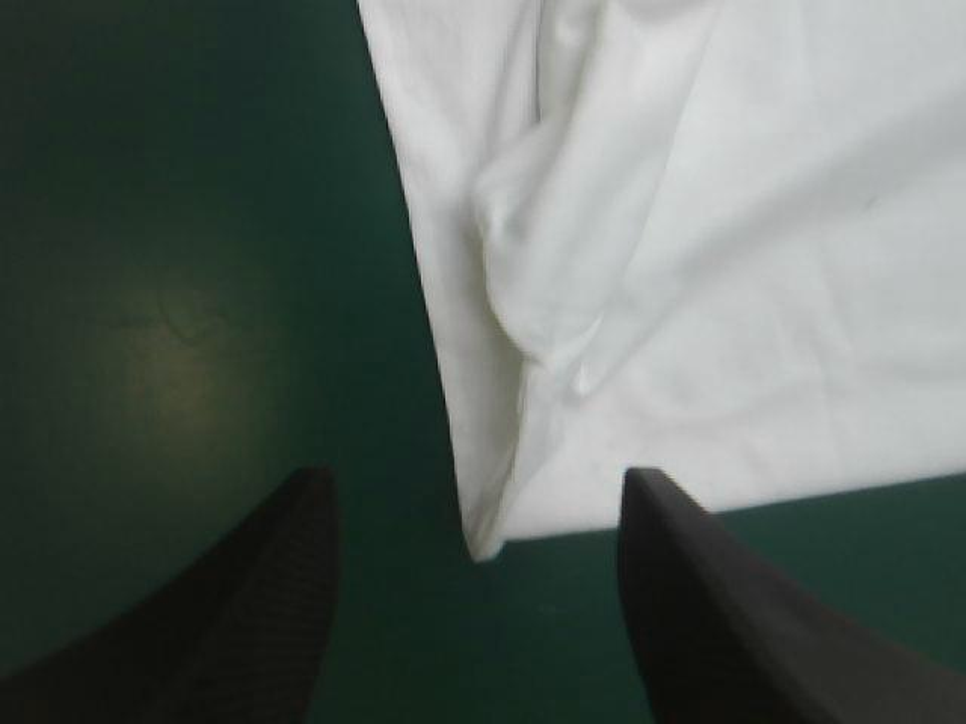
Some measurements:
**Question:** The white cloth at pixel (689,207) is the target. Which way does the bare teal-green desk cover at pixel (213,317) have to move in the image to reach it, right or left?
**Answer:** Right

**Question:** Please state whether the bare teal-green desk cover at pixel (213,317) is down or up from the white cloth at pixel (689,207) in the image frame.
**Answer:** Down

